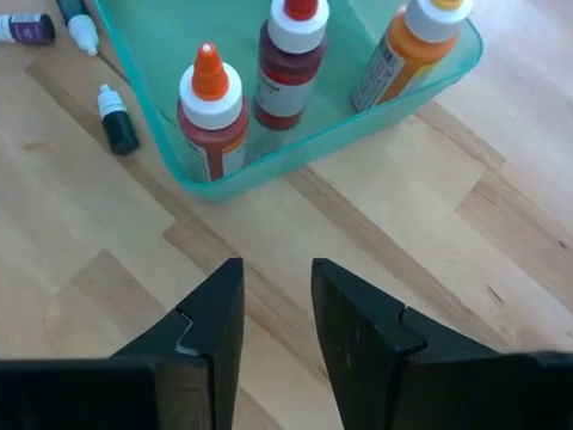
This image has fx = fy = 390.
Input: How far would my fingertips travel in a straight line to get to the translucent teal bin at <159, 30>?
Output: The translucent teal bin at <159, 30> is 24.1 cm away.
Input: What move in the plane perpendicular to the gripper's axis makes the tool tip face the orange cap at <209, 77> head-on?
Output: 2.6 cm left and 5.2 cm up should do it.
Input: Should the TCP slide left or right to align with the orange-capped bottle at <419, 40>?
Output: Right, judging by the image.
Input: Does pointing the jaws straight at the orange-capped bottle at <419, 40> require an upward or a downward shift in the gripper camera image?
Output: Looks like up.
Input: Tell me the end-effector-frame translation to the red-capped bottle at <291, 41>.
Output: Should be 0.9 cm right, 6.7 cm up and 10.1 cm forward.
Input: Measured only along the gripper's pointing direction, how far away from the fingertips is the orange cap at <209, 77>?
Output: About 6.8 cm, forward only.
